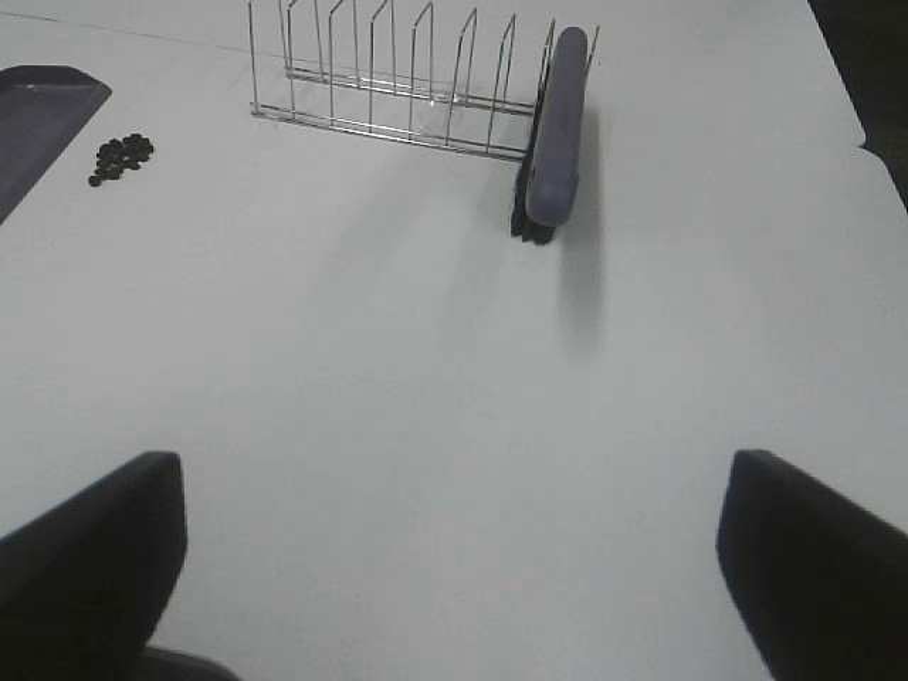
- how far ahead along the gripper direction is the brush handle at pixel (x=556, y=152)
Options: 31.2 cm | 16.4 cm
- 31.2 cm
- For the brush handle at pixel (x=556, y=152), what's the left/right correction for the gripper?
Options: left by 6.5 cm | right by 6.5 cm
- right by 6.5 cm
